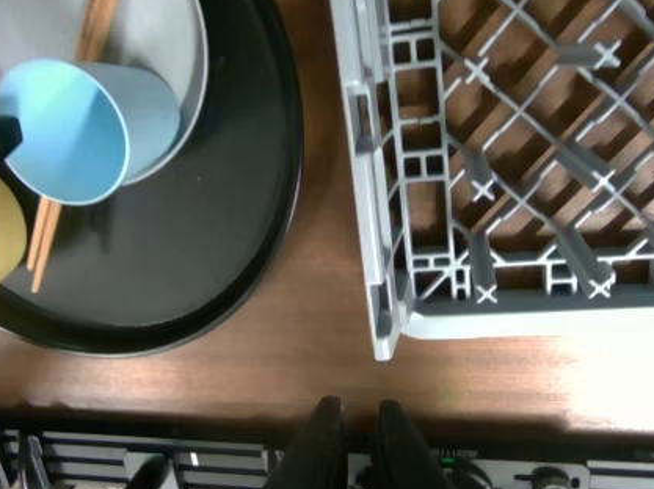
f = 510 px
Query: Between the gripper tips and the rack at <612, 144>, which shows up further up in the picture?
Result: In the picture, the rack at <612, 144> appears further up.
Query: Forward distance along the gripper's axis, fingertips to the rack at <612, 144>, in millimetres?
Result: Still 228 millimetres.
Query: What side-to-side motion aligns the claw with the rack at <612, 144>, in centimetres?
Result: Roughly 15.2 centimetres right for the rack at <612, 144>.
